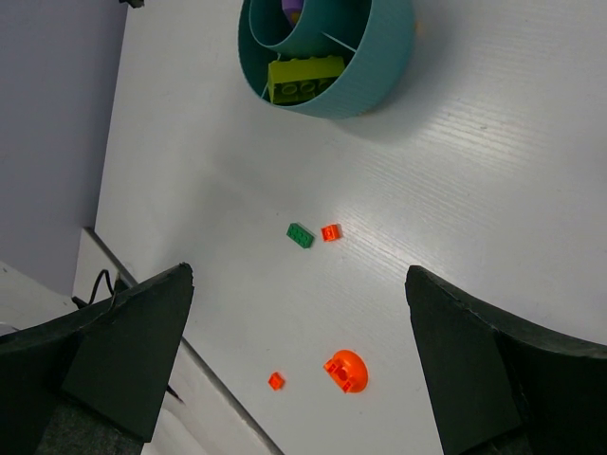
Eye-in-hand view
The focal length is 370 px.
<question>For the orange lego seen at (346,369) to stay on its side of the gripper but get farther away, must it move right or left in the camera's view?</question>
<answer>right</answer>
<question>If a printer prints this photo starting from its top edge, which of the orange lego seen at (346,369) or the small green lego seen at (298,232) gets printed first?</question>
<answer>the small green lego</answer>
